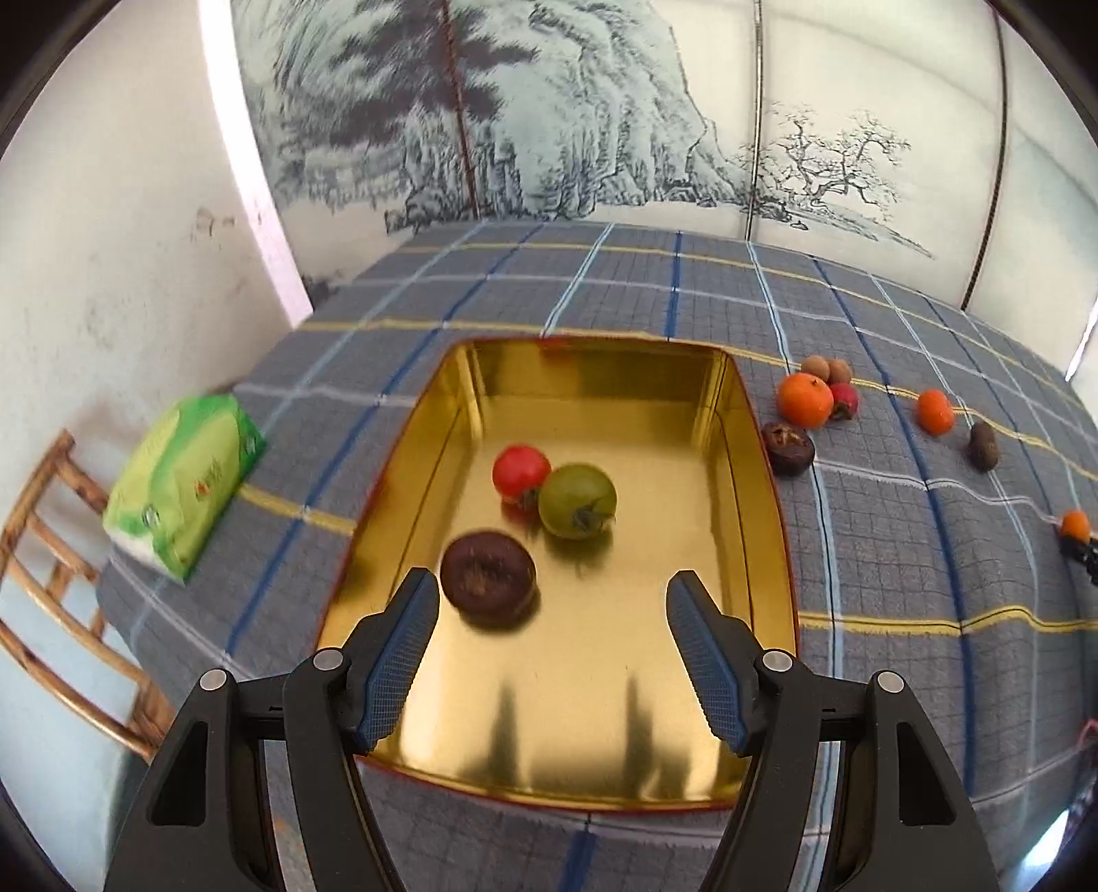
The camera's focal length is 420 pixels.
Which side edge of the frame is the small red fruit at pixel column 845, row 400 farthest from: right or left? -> left
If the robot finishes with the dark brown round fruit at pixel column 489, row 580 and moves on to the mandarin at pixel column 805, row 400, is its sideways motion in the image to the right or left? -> right
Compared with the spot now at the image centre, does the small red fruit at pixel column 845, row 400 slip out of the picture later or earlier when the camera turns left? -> earlier
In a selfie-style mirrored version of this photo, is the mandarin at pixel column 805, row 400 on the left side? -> yes
